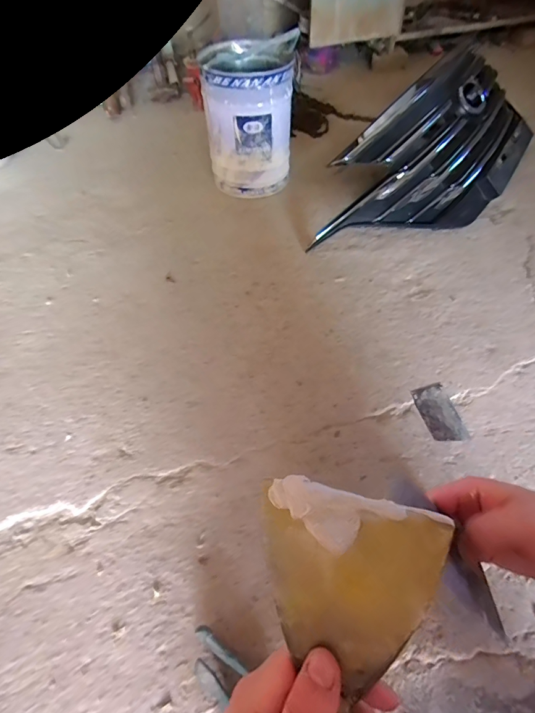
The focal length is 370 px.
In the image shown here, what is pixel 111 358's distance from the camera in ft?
2.829

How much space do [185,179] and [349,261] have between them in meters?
0.638

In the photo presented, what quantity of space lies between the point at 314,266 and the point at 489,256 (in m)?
0.528

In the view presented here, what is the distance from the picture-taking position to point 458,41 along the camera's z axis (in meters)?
1.758

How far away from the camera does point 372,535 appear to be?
0.184m

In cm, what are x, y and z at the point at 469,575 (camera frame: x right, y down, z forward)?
(15.2, 16.5, 27.6)

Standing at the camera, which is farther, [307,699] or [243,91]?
[243,91]

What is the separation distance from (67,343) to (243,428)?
494 mm

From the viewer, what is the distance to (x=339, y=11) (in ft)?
5.257

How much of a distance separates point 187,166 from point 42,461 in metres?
1.038

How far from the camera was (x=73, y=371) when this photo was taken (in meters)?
0.844

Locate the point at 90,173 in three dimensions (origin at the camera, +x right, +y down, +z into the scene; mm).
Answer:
(-668, -689, 1382)

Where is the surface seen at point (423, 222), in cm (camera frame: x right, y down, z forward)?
(46.2, -39.8, 108.5)

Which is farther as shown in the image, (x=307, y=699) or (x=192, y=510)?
(x=192, y=510)

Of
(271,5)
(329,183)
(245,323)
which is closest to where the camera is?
(245,323)

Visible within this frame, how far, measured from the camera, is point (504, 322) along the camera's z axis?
88.6 cm

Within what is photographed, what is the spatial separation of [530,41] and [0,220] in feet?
8.046

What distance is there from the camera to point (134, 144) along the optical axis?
4.855 feet

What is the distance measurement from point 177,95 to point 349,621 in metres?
2.032

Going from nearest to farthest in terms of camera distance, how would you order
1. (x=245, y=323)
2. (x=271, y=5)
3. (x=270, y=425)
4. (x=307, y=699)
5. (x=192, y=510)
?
(x=307, y=699) < (x=192, y=510) < (x=270, y=425) < (x=245, y=323) < (x=271, y=5)

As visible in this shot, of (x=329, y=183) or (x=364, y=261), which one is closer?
(x=364, y=261)

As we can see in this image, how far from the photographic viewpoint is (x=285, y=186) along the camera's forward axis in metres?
1.242

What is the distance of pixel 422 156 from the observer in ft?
4.196
